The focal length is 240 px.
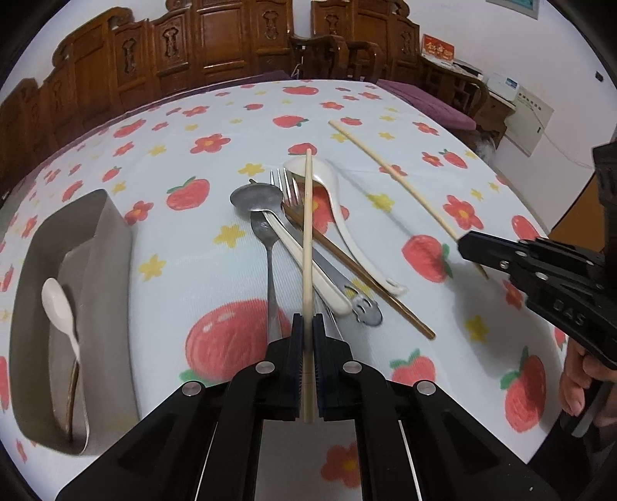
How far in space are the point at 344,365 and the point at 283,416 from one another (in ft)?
0.097

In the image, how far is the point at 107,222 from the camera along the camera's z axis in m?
0.133

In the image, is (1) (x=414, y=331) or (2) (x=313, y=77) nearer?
(1) (x=414, y=331)

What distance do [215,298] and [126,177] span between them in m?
0.239

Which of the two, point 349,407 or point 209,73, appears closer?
point 349,407

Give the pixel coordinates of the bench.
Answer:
(225, 42)

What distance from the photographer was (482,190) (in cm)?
26.6

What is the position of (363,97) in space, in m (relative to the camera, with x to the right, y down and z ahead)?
(0.122, -0.365, 0.423)

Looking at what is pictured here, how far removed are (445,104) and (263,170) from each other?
1.146 m

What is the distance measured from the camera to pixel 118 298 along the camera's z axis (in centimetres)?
13.2

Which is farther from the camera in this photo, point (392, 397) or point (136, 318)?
point (136, 318)

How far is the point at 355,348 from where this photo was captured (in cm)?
14.5

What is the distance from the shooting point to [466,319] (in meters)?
0.158

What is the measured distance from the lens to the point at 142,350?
0.130 m

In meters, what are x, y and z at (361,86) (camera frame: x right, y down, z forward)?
(0.143, -0.465, 0.490)

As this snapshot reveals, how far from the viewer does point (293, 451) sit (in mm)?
106

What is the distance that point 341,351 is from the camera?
93 mm

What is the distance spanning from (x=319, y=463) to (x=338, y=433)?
0.023 metres
